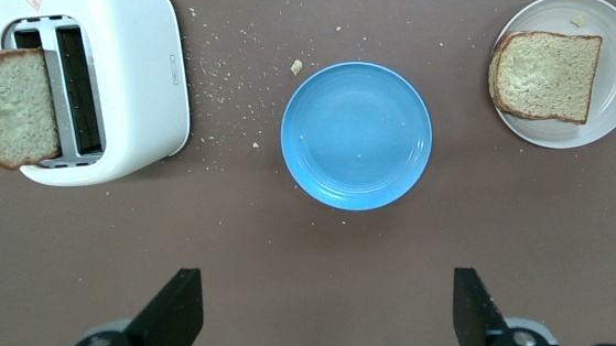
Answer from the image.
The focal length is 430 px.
If the camera turned toward the toaster and badly overshot, from which edge of the view would the toaster leave, right or left?

right

Would panning the wrist camera slightly right bring the toaster nearer the image centre?

no

